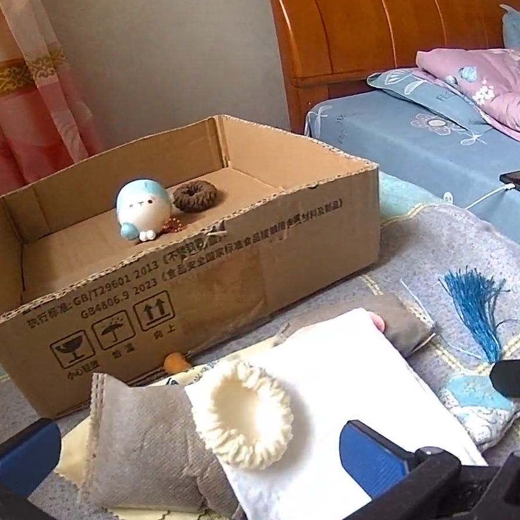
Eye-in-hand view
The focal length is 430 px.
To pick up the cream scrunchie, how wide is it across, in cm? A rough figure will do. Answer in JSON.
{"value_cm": 4}

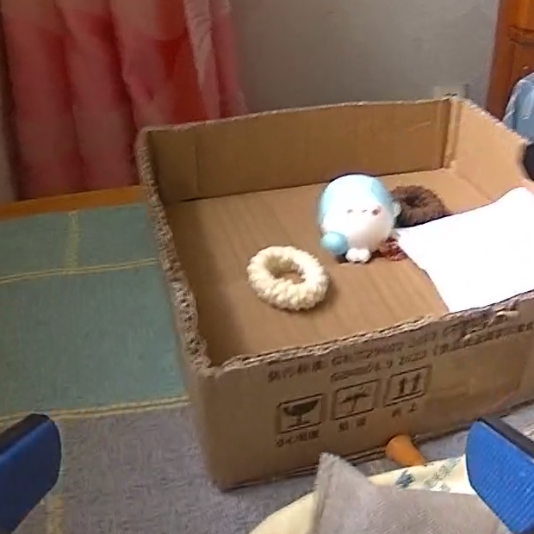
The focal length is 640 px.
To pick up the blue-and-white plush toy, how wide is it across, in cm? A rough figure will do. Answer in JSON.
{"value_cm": 5}

